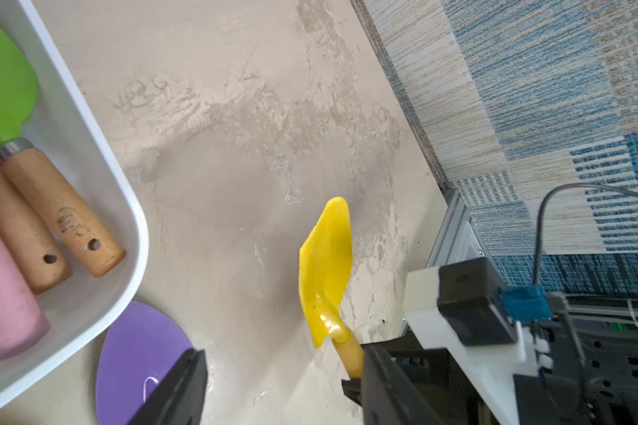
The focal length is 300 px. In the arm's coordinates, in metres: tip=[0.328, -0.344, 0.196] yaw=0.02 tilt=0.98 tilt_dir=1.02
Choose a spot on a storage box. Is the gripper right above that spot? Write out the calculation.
Storage box: at (144, 233)
Going straight down, the gripper lands at: (141, 323)
Error right in the picture ~ -0.021 m
Error up in the picture ~ 0.051 m
Picture right, in the arm's axes = (cos(yaw), sin(yaw)) = (cos(0.02), sin(0.02)) = (1.000, 0.020)
Picture up, in the arm's axes = (-sin(yaw), cos(yaw)) = (-0.020, 1.000)
Move = error right * picture right + error up * picture up = -0.021 * (1.000, 0.020) + 0.051 * (-0.020, 1.000) = (-0.022, 0.051) m
Target = tip + move = (0.328, -0.344) + (-0.022, 0.051) = (0.306, -0.293) m
Length of the move = sqrt((-0.022)**2 + 0.051**2) = 0.056 m
Lined up (within 0.02 m)? 0.056 >= 0.02, so no
